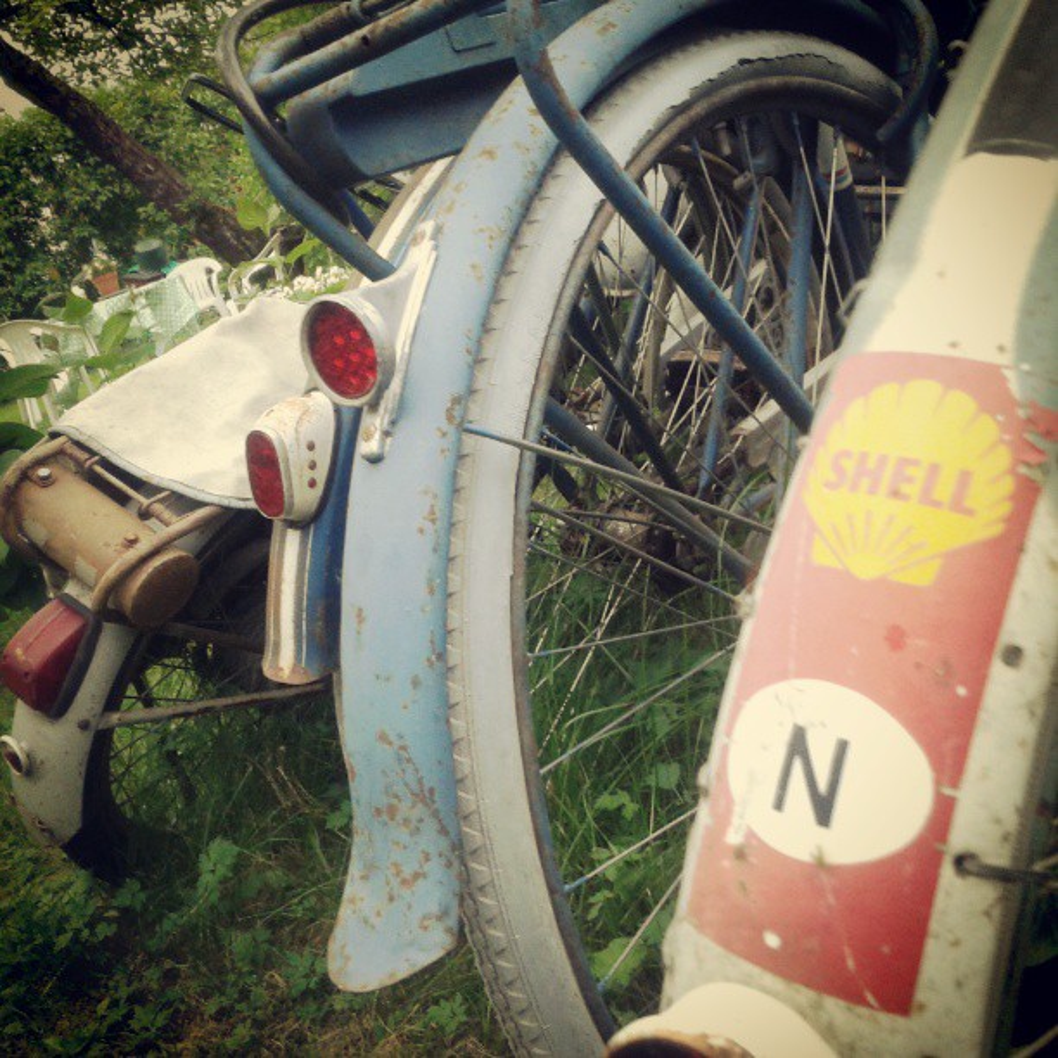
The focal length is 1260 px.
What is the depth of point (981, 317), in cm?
35.8
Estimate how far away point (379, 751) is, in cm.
45.6
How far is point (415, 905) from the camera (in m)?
0.454
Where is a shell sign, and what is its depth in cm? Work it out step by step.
Pixel: (866, 675)
Edges: (789, 981), (949, 358)
Apparent span = sqrt((949 - 789)^2 + (981 - 358)^2) = 643 px
True span ≈ 17.8 cm
Distance = focal length * true span / apparent span = 1260 * 17.8 / 643 = 34.9 cm
